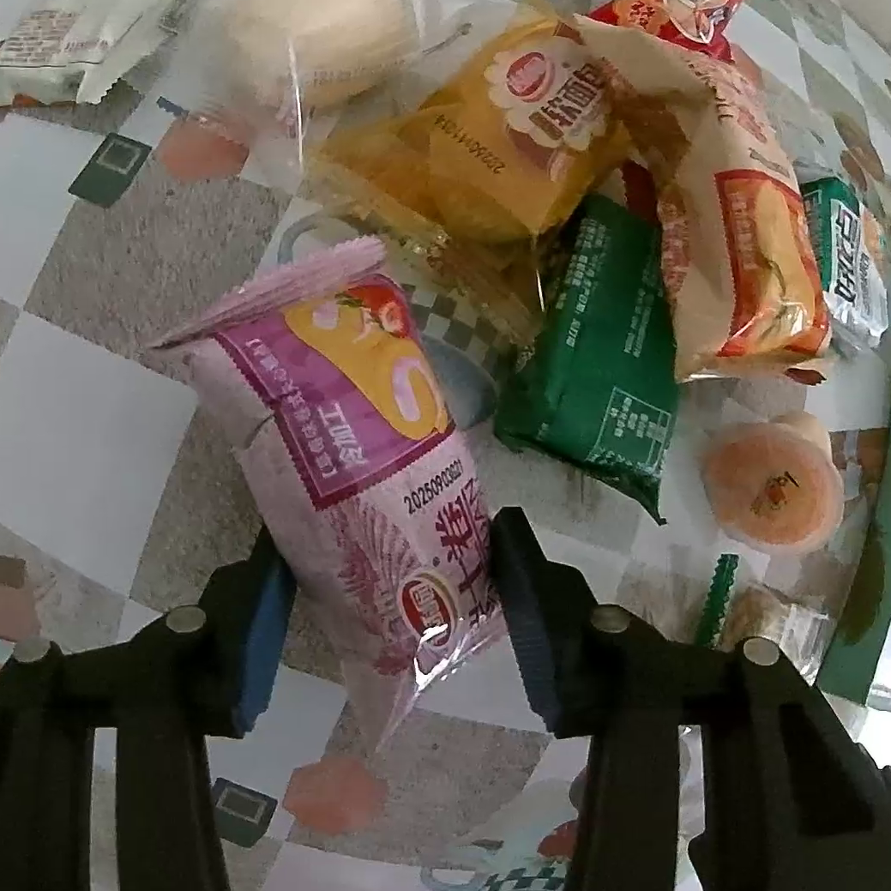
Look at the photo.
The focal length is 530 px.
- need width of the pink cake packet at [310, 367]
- 1.6 inches
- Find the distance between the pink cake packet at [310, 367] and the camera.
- 3.6 inches
